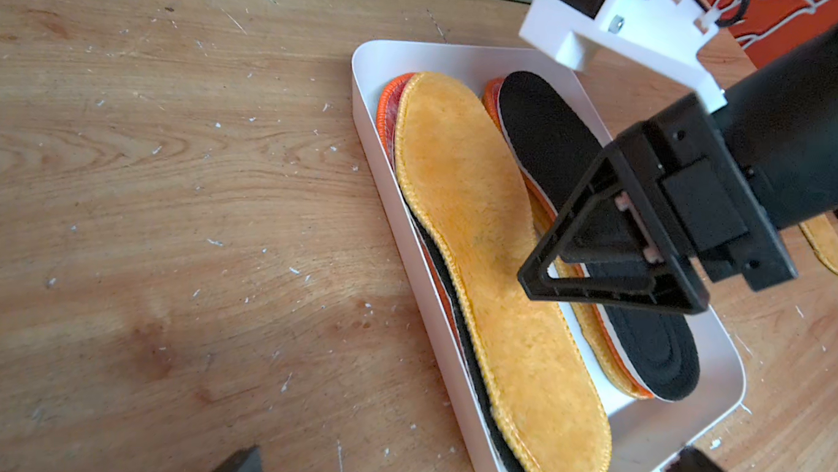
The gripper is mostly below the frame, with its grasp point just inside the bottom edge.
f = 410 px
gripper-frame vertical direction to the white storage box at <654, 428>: Down.
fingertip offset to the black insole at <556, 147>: Right by 68 mm, up by 6 mm and forward by 229 mm.
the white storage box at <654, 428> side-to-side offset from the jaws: Right by 113 mm.
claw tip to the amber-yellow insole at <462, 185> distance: 162 mm.
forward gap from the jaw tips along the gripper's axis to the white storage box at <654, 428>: 106 mm.
